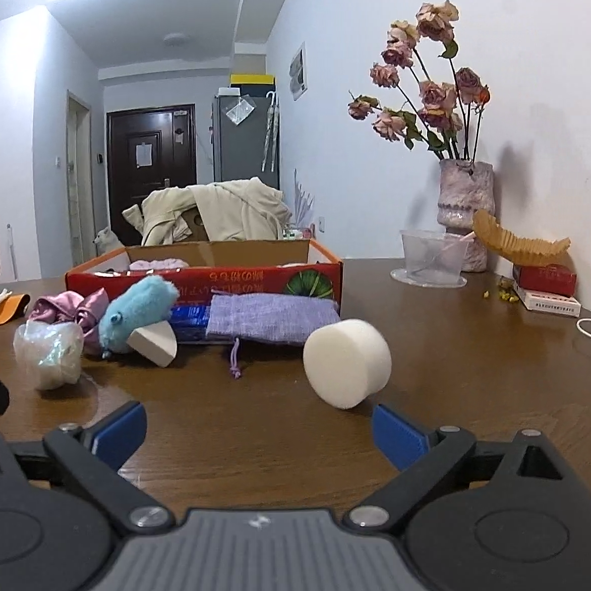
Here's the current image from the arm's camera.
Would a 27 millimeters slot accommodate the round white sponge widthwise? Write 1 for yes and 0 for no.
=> 0
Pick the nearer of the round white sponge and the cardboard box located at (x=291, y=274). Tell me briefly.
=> The round white sponge is nearer.
